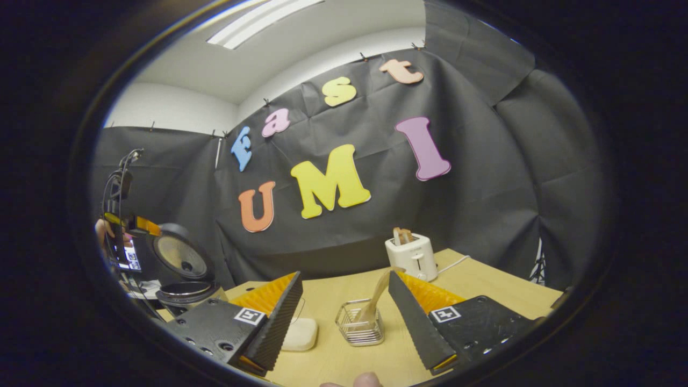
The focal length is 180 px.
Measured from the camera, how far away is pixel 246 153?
3.514ft

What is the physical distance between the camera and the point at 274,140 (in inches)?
38.66

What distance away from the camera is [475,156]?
567 mm

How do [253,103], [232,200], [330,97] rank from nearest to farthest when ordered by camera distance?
[330,97] → [232,200] → [253,103]

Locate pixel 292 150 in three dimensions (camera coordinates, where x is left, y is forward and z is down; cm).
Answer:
(28.1, 91.5, -37.0)

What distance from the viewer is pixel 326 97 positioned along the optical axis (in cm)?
85.4

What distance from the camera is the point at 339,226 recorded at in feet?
2.590

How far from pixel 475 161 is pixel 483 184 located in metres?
0.115

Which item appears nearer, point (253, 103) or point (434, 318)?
point (434, 318)

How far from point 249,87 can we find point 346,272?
112.59 inches

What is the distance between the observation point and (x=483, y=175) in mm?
559

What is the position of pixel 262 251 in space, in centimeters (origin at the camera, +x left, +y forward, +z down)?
(47.2, 94.3, 28.6)

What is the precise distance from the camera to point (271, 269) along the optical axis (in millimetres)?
933

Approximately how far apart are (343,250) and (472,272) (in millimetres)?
549

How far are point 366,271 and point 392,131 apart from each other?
0.729 meters

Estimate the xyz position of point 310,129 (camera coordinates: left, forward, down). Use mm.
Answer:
(175, 881, -500)

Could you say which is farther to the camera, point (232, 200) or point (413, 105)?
point (232, 200)

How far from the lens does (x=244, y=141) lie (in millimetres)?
1094

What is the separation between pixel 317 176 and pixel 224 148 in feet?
3.500

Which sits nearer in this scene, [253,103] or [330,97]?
[330,97]

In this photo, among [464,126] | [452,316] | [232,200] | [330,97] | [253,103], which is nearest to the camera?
[452,316]

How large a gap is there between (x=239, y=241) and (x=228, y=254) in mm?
211

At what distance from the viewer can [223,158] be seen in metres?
1.184
